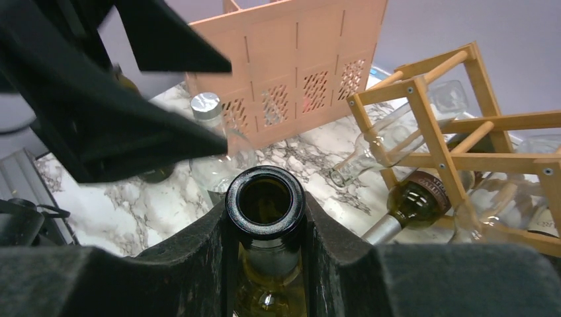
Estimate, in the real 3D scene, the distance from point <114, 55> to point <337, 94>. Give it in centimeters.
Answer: It comes to 48.0 centimeters.
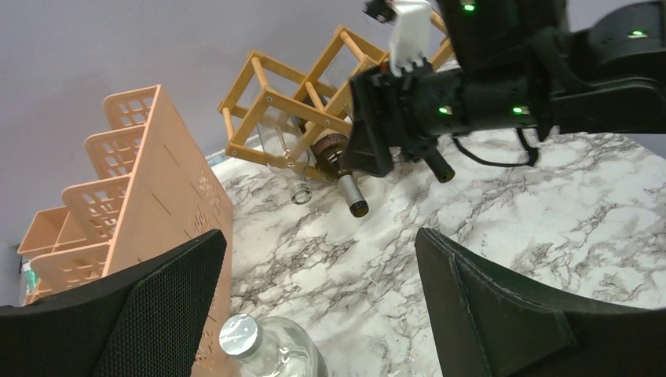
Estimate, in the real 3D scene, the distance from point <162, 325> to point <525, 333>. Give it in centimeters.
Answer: It comes to 9.1 centimeters.
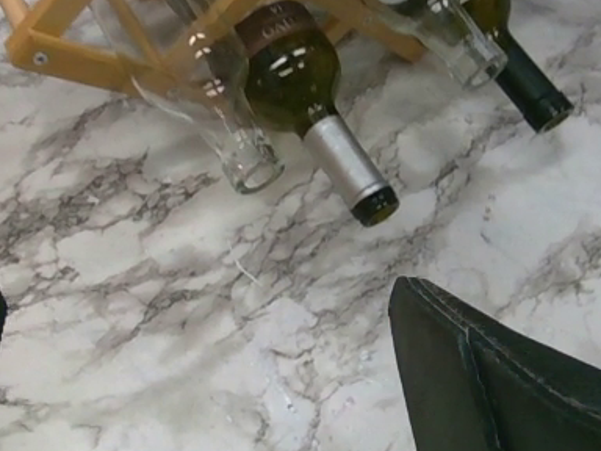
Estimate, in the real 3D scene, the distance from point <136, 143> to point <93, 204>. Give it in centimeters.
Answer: It comes to 6.0 centimeters.
